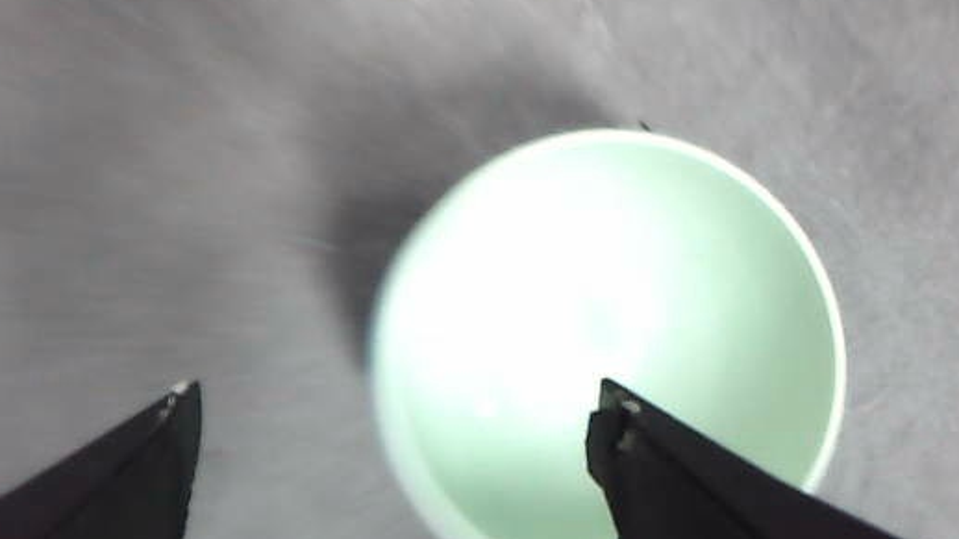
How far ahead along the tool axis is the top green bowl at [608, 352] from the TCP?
18.1 centimetres ahead.
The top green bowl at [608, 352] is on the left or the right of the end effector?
My answer: right.
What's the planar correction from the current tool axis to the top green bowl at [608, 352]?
It's 8.3 centimetres right and 8.6 centimetres down in the gripper's frame.
